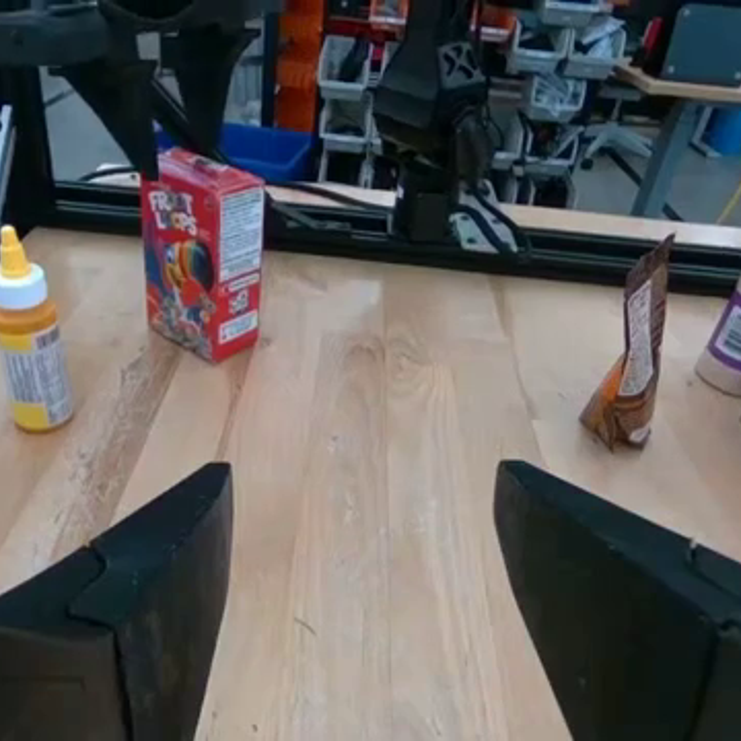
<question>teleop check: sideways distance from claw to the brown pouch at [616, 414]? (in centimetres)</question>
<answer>It's 17.9 cm right.</answer>
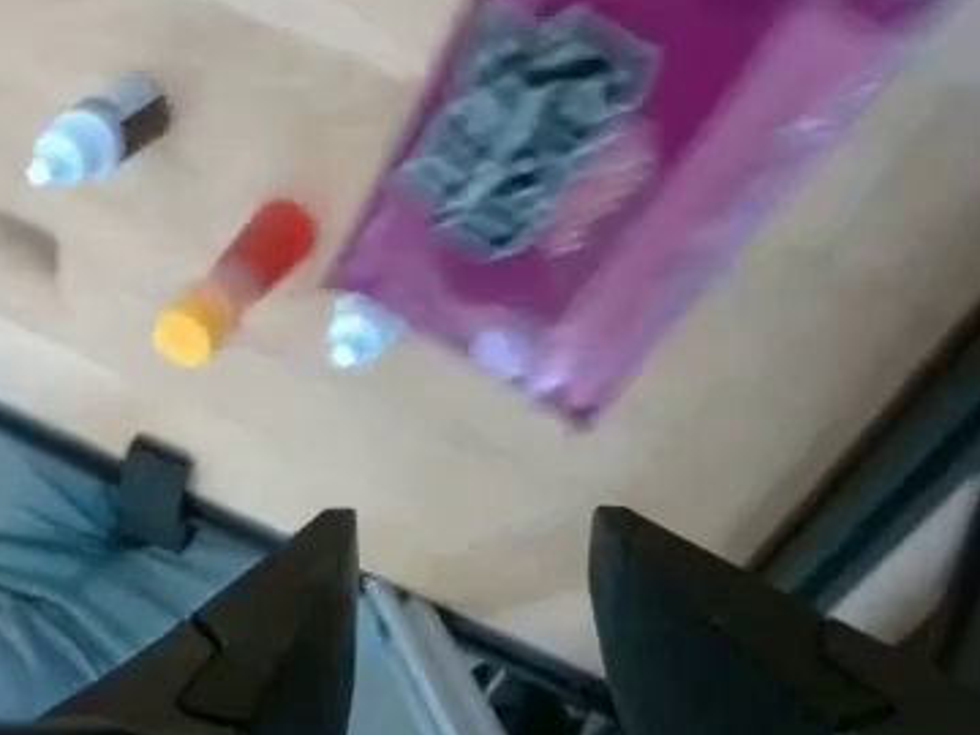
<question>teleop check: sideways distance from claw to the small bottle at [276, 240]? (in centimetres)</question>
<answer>It's 4.2 cm left.</answer>
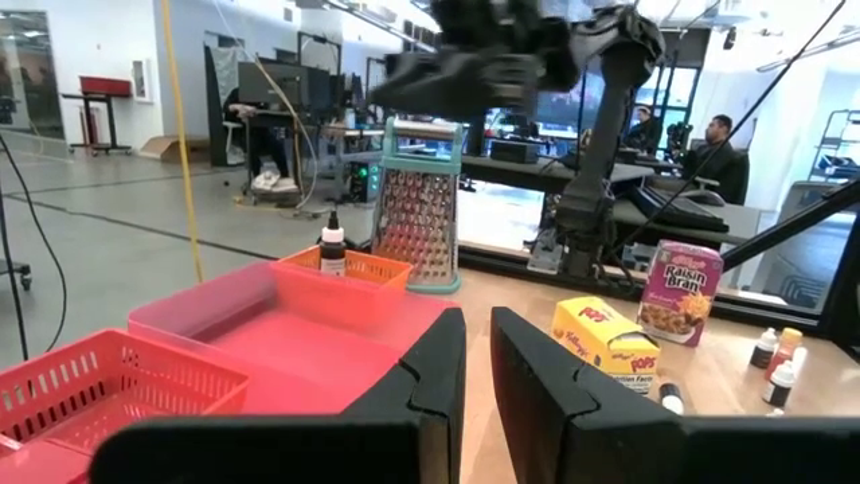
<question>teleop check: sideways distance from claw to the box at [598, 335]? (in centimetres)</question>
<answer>It's 9.8 cm right.</answer>
